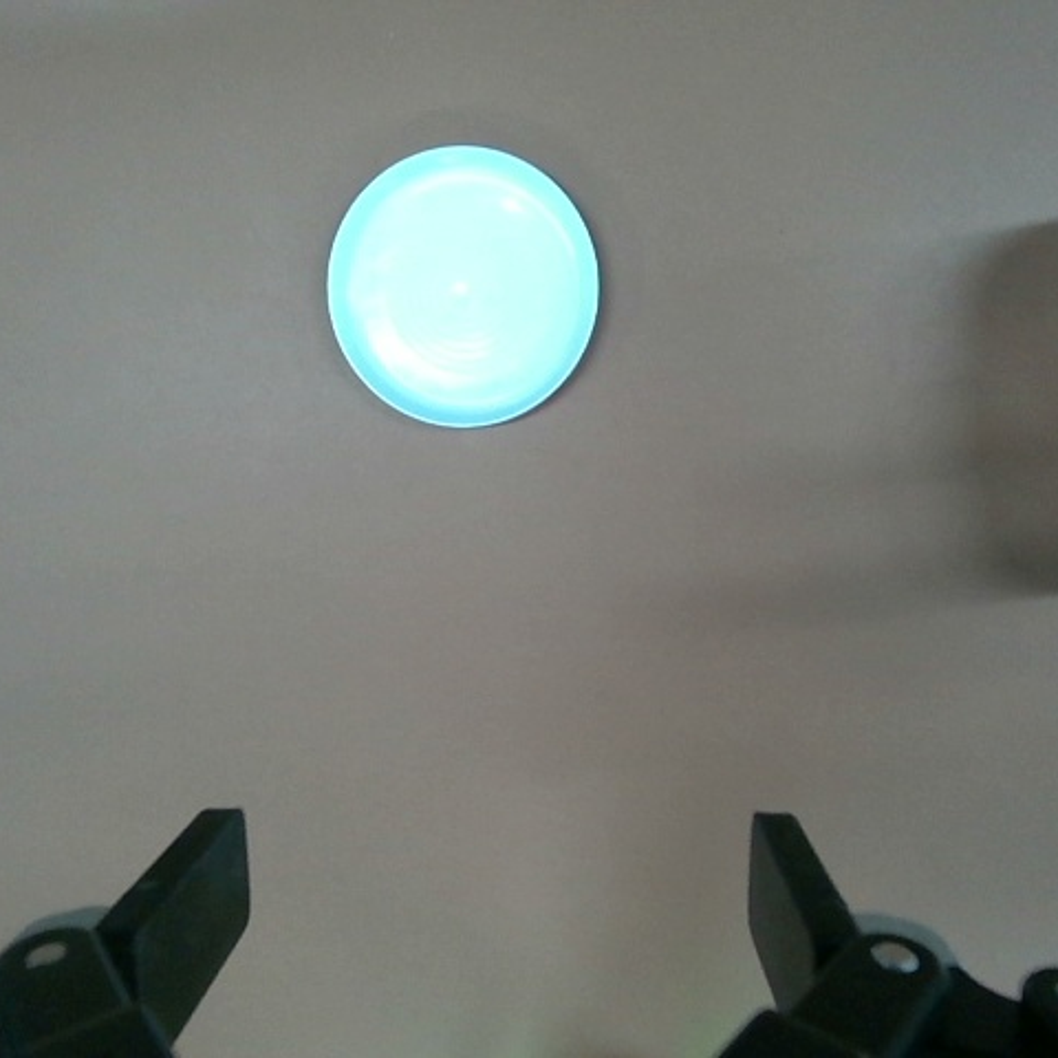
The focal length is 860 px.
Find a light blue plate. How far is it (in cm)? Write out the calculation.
Location: (463, 263)
Endpoints: (365, 189), (560, 384)
Span in the image = sqrt((560 - 365)**2 + (384 - 189)**2) = 276 px
True span ~ 18.5 cm
Depth = focal length * true span / span in the image = 860 * 18.5 / 276 = 57.6 cm
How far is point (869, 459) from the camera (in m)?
0.60
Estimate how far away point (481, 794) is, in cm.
65.5
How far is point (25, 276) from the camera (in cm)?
60.7
